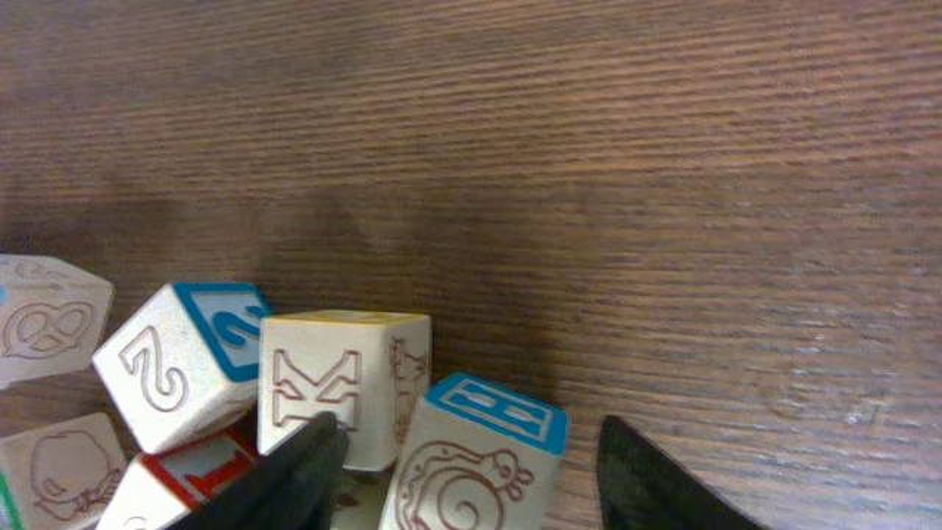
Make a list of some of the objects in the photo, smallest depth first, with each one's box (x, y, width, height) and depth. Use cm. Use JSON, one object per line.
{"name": "wooden alphabet block", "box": [380, 374, 188, 156], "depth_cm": 9.3}
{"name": "wooden alphabet block", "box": [259, 311, 172, 160], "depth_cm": 9.9}
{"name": "wooden alphabet block", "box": [331, 471, 61, 59], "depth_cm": 10.5}
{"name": "wooden alphabet block", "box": [97, 428, 161, 102], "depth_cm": 11.2}
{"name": "wooden alphabet block", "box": [93, 283, 178, 170], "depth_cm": 11.2}
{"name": "wooden alphabet block", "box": [0, 414, 127, 116], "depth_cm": 13.6}
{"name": "wooden alphabet block", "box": [0, 255, 113, 134], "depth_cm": 13.8}

